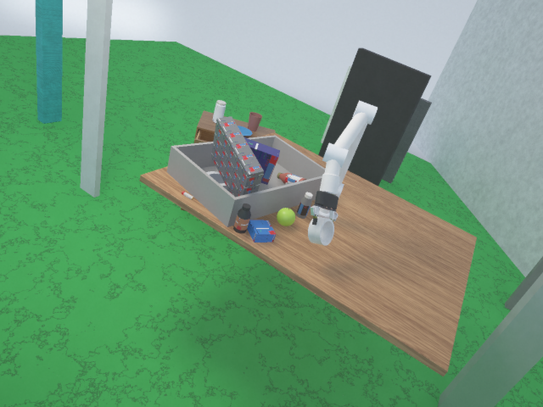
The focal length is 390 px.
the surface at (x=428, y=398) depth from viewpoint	2.0 meters.
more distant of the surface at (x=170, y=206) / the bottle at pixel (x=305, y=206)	The surface at (x=170, y=206).
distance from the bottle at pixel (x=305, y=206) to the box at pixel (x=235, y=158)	0.4 meters.
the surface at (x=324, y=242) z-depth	1.3 meters.
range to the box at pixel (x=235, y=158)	1.4 meters.
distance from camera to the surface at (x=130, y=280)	2.2 meters.
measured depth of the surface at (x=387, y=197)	2.0 meters.
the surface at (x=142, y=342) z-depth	1.9 meters.
